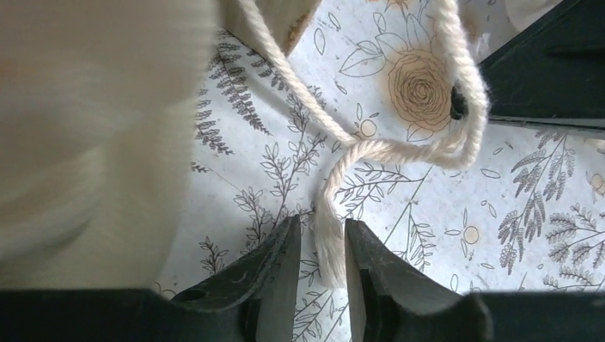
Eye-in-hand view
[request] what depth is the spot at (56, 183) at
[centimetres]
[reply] 13.3 cm.
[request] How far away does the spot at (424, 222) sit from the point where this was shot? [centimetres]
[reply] 17.4 cm.
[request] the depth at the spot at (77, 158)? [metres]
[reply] 0.135 m.
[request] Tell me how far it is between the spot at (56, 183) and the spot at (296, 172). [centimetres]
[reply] 8.7 cm.
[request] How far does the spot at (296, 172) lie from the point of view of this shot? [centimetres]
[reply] 16.1 cm.
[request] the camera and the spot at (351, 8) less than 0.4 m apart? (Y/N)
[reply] Y.
